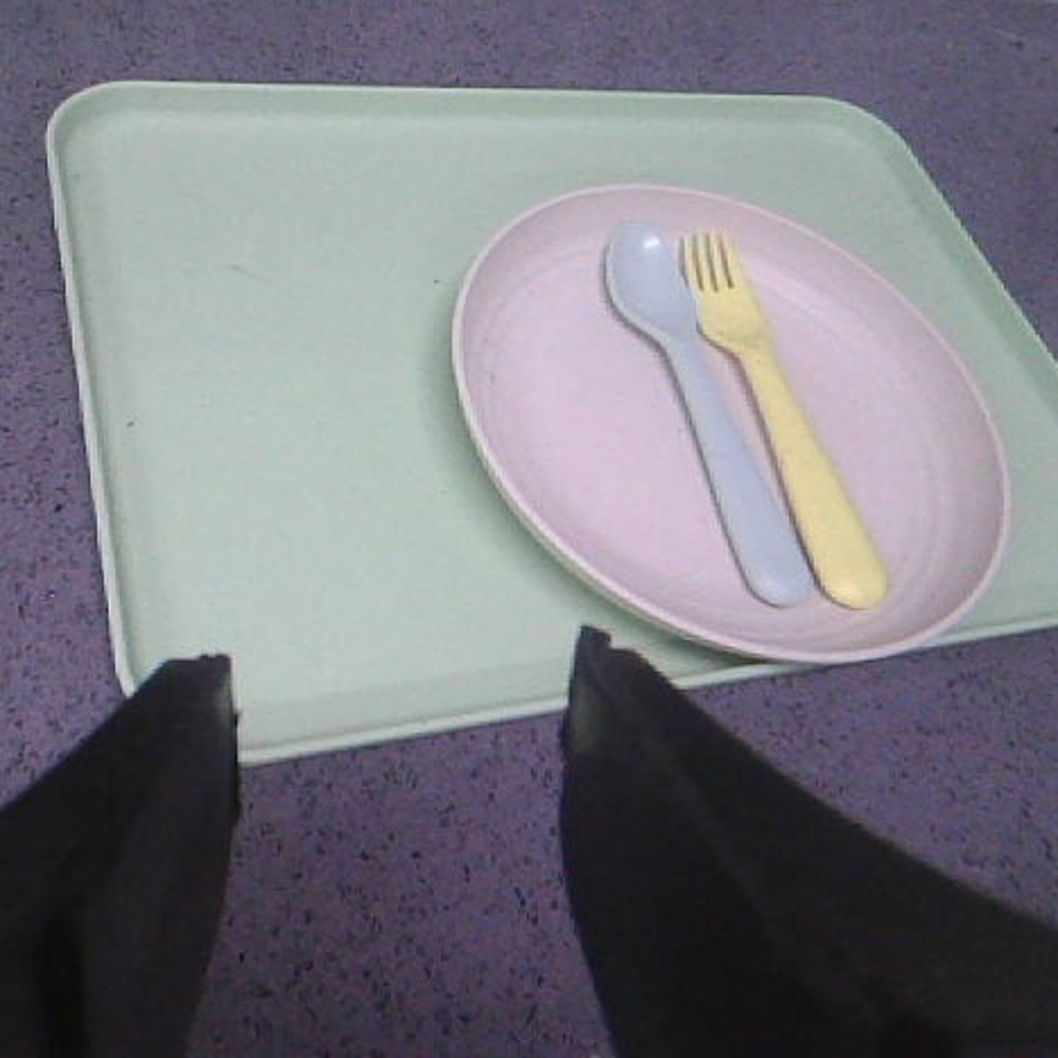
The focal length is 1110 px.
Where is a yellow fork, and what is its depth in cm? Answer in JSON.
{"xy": [846, 566], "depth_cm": 36.1}
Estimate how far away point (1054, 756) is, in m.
0.359
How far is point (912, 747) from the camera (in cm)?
34.8
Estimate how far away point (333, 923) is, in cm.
28.1
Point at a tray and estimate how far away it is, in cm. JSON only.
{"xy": [270, 243], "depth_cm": 40.4}
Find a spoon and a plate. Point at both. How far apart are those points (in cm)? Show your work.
Spoon: at (652, 295), depth ≈ 41.6 cm
Plate: at (570, 401), depth ≈ 38.9 cm
Gap in the image plane ≈ 5.4 cm
Depth gap = 41.6 - 38.9 = 2.7 cm
Total distance = √(gap in the image plane² + depth gap²) = √(5.4² + 2.7²) = 6.0 cm
